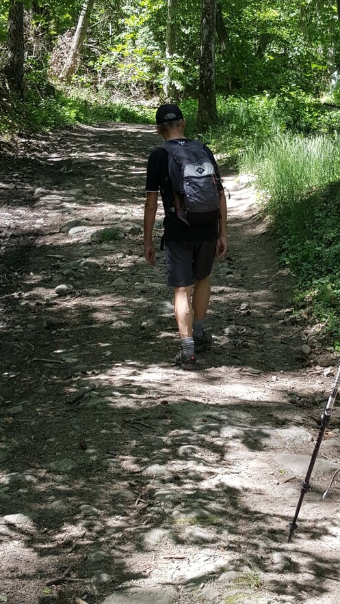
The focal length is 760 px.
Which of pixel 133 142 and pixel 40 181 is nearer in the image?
pixel 40 181

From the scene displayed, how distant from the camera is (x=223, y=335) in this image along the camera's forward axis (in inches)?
267

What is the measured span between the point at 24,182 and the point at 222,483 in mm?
8731

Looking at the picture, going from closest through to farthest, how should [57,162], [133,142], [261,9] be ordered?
[57,162] → [133,142] → [261,9]

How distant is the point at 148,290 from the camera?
7.76 metres

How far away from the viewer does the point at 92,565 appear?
12.0ft

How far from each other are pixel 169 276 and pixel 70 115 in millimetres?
15169

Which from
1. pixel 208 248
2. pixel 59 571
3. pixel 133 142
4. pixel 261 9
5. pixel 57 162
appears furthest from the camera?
pixel 261 9

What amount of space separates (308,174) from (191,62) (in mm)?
18508

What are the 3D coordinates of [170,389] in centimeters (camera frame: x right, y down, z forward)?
(1, 65, 561)

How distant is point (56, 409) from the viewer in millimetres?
5272

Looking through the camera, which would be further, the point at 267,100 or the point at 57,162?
the point at 267,100

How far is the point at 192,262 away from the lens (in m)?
5.95

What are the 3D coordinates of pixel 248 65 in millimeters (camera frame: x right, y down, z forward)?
(2455, -7266, 23782)

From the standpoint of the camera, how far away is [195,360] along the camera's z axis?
6078 millimetres

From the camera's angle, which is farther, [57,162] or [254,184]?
[57,162]

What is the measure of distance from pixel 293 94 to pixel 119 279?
11.5 meters

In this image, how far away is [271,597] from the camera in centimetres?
339

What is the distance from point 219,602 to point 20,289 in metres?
4.79

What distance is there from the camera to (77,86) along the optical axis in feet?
85.9

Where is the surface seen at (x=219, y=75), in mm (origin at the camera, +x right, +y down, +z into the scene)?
(1584, -7009, 24017)

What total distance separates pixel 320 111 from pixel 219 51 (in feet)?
30.4

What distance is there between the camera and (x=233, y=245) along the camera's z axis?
9639 millimetres
